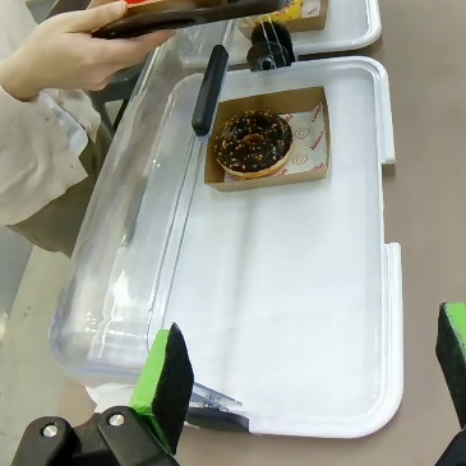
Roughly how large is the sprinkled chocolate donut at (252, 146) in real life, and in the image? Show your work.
True span ≈ 9.2 cm
Edges: (215, 144), (291, 144)
Span in pixels = 291 - 215 = 76 px
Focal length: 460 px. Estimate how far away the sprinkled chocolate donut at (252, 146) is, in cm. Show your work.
Depth = focal length · true span / span in pixels = 460 · 9.2 / 76 = 55.7 cm
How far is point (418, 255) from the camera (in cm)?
44.0
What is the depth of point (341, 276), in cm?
44.1
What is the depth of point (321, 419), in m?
0.35
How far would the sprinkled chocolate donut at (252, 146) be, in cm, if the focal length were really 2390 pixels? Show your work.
Depth = focal length · true span / span in pixels = 2390 · 9.2 / 76 = 289.3 cm
